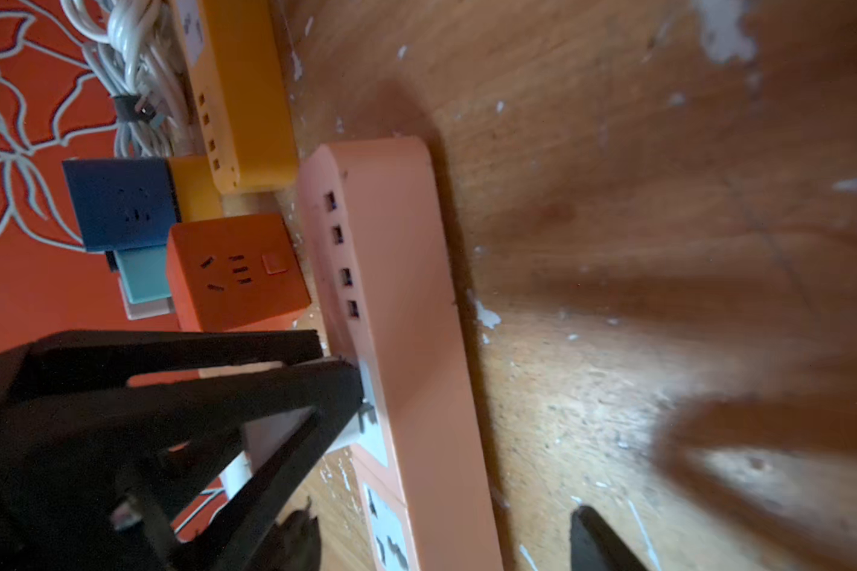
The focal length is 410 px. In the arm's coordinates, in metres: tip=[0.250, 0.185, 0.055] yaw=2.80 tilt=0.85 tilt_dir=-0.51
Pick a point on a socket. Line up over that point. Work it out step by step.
Socket: at (401, 333)
Where the gripper would land: (554, 445)
Offset right in the picture ≈ -0.042 m
Offset up in the picture ≈ 0.029 m
Picture right, in the arm's axes = (cos(yaw), sin(yaw)) = (cos(2.80), sin(2.80)) = (-0.942, 0.335)
Picture up, in the arm's axes = (-sin(yaw), cos(yaw)) = (-0.335, -0.942)
Move = offset right * picture right + offset up * picture up = -0.042 * (-0.942, 0.335) + 0.029 * (-0.335, -0.942) = (0.030, -0.041) m
Goal = tip + move = (0.250, 0.185) + (0.030, -0.041) = (0.280, 0.144) m
Length of the move = sqrt(0.030^2 + (-0.041)^2) = 0.051 m
Lined up before moving (within 0.02 m)? 0.051 >= 0.02, so no
